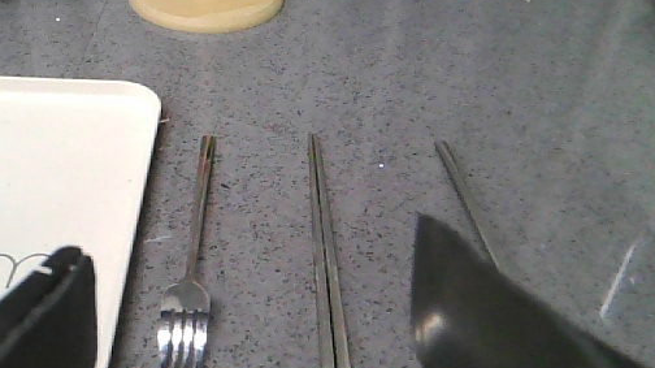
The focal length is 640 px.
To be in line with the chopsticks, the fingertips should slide 0.040 meters right.
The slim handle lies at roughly 0.398 meters from the camera.
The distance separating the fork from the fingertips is 0.243 meters.
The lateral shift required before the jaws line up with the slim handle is 0.131 meters right.
